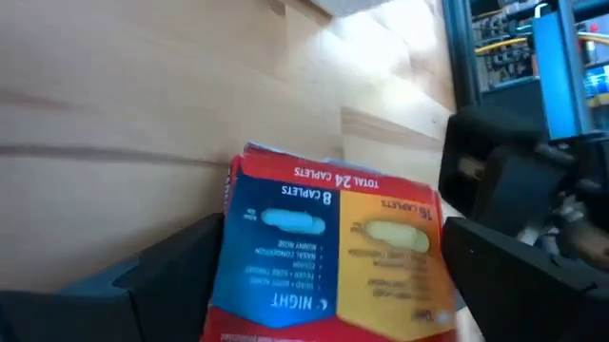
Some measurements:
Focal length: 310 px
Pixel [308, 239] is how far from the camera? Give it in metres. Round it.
About 0.10 m

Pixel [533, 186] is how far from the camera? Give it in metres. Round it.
About 0.13 m

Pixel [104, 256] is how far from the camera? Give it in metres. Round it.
About 0.09 m

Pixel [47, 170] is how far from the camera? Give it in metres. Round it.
About 0.09 m

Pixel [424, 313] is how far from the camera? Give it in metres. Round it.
About 0.10 m

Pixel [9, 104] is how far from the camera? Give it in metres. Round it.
About 0.08 m

